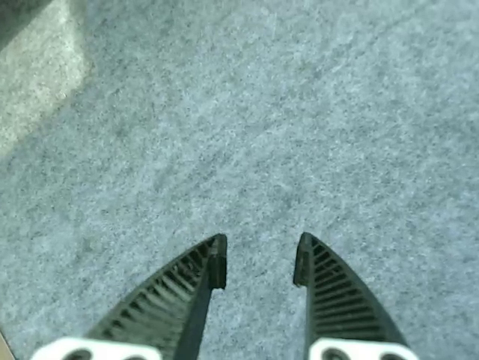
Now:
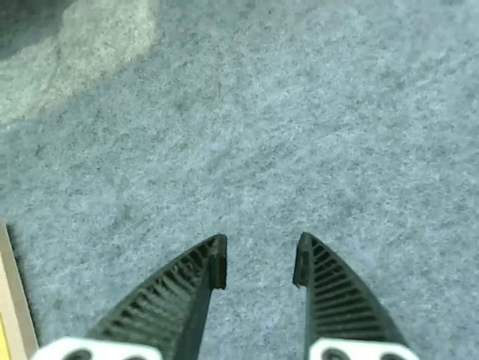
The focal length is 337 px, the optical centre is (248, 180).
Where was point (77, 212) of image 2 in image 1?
[41, 254]
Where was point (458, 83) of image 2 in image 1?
[368, 63]
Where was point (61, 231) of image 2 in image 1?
[29, 275]
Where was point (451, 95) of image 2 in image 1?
[364, 76]
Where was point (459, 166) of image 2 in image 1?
[380, 141]
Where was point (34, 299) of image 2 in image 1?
[15, 345]
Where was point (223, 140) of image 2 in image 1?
[164, 158]
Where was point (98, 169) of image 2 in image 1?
[53, 208]
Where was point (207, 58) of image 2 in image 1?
[137, 81]
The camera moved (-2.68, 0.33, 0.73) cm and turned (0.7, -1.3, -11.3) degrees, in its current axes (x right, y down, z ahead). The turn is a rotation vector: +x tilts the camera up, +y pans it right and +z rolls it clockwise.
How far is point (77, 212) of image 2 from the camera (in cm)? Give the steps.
Same point in image 1: (41, 254)
Lens distortion: small
With the camera's turn undone = (41, 254) rotated by (-0.7, 1.3, 11.3) degrees = (40, 216)
Shift in x = 40 − 77 = -37 px
Pixels from centre = 40 − 248 = -208 px
Depth = (focal length × move right − pixels from centre × move ahead) / shift = (337 × (-2.68) − (-208) × 0.73) / (-37) = (-903.16 − (-151.84)) / (-37) = -751.32 / (-37) = 20.3 cm
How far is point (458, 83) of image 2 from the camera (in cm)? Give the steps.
Same point in image 1: (368, 63)
Lens distortion: small
With the camera's turn undone = (368, 63) rotated by (-0.7, 1.3, 11.3) degrees = (397, 93)
Shift in x = 397 − 458 = -61 px
Pixels from centre = 397 − 248 = 149 px
Depth = (focal length × move right − pixels from centre × move ahead) / shift = (337 × (-2.68) − 149 × 0.73) / (-61) = (-903.16 − 108.77) / (-61) = -1011.93 / (-61) = 16.6 cm
